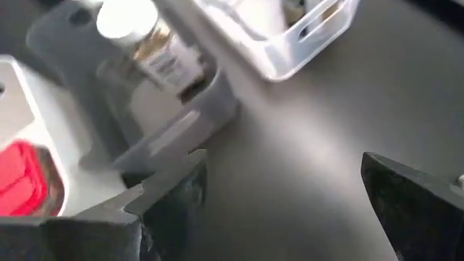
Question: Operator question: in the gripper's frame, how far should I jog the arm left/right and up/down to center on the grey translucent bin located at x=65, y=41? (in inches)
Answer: left 9.3, up 1.3

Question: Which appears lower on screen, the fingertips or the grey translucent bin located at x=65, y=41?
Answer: the fingertips

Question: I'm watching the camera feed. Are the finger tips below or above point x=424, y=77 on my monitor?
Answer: below

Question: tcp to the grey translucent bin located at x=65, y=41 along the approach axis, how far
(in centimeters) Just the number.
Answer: 21.2

